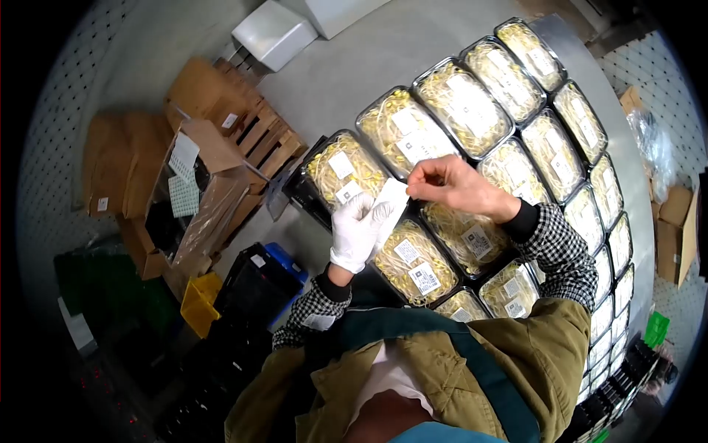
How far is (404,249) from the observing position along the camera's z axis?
0.40 m

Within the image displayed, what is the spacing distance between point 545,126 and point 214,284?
2.20m

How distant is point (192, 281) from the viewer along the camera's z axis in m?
1.48

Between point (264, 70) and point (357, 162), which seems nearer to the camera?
point (357, 162)

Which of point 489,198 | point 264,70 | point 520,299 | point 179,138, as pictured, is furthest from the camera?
point 264,70

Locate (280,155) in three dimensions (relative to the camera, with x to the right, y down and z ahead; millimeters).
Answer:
(-512, -416, 1263)

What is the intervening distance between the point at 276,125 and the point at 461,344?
1.47 meters

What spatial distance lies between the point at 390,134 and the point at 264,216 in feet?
4.60

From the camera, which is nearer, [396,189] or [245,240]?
[396,189]

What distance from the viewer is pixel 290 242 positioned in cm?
151.8

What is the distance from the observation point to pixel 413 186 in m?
0.29

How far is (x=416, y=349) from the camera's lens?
0.22 m

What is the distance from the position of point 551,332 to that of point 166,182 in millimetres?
1498

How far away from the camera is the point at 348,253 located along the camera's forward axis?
299 millimetres

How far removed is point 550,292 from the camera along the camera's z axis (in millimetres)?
242

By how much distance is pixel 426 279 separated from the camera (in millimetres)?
408

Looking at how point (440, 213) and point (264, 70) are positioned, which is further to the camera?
point (264, 70)

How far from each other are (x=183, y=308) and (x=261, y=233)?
3.770 ft

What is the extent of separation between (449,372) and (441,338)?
0.08 metres

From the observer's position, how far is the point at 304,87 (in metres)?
1.25

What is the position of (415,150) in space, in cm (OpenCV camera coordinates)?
(8.1, -12.2, 35.9)

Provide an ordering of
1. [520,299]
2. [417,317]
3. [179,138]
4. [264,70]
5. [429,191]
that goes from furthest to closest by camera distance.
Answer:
[264,70] > [179,138] > [520,299] > [417,317] > [429,191]

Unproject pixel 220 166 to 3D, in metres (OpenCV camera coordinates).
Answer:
(-0.642, -0.257, 0.832)
